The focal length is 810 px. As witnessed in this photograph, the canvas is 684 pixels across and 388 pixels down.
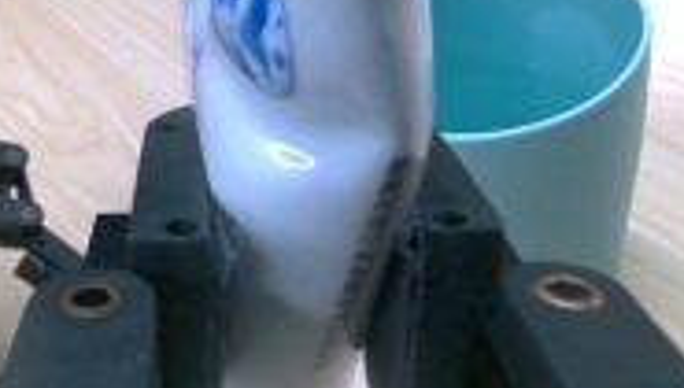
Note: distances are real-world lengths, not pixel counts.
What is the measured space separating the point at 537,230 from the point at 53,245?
151 millimetres

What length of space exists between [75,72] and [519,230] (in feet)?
1.000

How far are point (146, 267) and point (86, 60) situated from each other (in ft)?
1.337

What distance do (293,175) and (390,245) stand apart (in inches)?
0.53

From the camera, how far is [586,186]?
227 millimetres

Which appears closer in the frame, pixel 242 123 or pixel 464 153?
pixel 242 123

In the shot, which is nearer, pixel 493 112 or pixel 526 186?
pixel 526 186

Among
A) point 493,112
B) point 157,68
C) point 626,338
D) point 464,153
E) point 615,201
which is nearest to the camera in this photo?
point 626,338

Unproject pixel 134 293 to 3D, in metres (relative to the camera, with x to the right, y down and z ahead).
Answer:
(-0.018, 0.009, 0.071)

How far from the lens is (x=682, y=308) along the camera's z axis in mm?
276

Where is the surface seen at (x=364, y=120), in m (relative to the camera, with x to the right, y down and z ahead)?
(0.002, -0.007, 0.075)

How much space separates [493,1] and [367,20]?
210mm

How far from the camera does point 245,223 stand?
3.29 inches

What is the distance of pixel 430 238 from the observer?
7.9 cm

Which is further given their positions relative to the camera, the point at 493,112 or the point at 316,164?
the point at 493,112

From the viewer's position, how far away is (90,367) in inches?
2.42

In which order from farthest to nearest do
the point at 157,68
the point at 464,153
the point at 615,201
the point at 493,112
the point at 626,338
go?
the point at 157,68 > the point at 493,112 > the point at 615,201 > the point at 464,153 > the point at 626,338

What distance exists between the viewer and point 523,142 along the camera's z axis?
0.204 metres

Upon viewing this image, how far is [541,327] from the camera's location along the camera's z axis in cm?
7.2

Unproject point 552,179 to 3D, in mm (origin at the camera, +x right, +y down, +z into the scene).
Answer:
(53, -4, 217)

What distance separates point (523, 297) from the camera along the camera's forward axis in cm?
7.6

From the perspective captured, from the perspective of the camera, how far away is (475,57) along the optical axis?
286 millimetres

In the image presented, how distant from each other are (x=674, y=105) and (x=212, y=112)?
28.8 cm
